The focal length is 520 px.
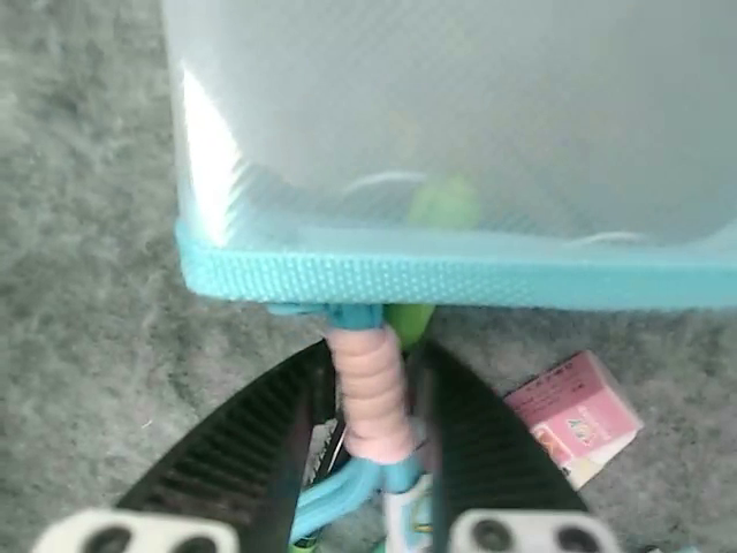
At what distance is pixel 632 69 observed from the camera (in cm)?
10.7

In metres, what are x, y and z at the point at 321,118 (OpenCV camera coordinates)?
(-0.012, -0.034, 0.110)

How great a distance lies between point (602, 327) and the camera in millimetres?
132

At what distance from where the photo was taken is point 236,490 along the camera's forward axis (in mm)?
85

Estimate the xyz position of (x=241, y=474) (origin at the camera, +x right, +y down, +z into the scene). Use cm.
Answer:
(-2.4, 3.4, 8.9)

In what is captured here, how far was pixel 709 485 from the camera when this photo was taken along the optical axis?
154mm

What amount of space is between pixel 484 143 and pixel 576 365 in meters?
0.061

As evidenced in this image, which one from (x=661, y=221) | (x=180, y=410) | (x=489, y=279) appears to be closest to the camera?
(x=489, y=279)

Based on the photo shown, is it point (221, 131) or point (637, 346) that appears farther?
point (637, 346)

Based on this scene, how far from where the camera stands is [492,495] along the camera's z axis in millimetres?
84

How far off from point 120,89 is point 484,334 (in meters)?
0.101

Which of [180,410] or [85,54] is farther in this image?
[180,410]

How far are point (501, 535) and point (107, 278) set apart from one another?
107 millimetres

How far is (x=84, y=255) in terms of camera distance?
126 millimetres

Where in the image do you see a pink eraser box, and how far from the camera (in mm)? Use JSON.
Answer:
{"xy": [572, 417], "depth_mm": 125}

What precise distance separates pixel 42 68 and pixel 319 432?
0.106 meters

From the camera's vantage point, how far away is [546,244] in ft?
0.402

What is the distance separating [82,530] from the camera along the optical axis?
72 mm
